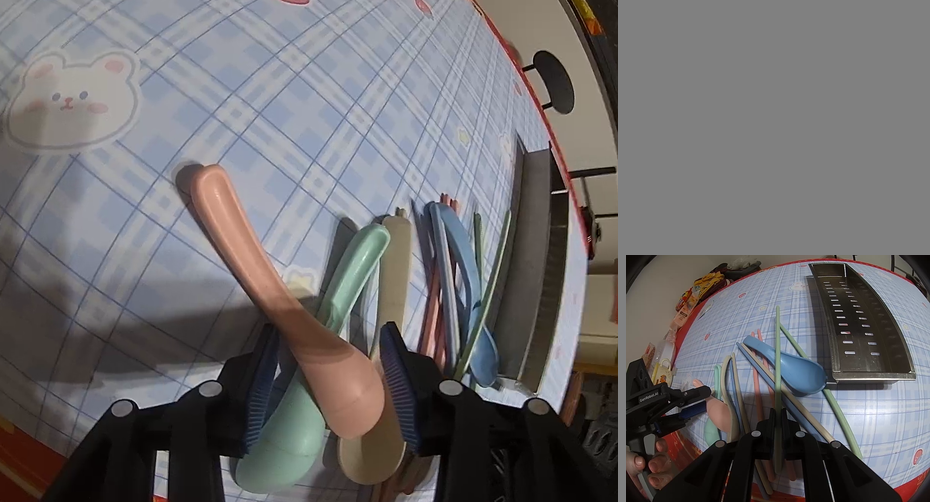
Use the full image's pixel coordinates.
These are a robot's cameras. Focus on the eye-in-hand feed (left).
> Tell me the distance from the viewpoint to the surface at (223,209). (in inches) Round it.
4 inches
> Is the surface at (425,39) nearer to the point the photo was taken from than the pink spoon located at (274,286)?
No
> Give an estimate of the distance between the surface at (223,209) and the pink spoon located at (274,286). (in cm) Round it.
4 centimetres
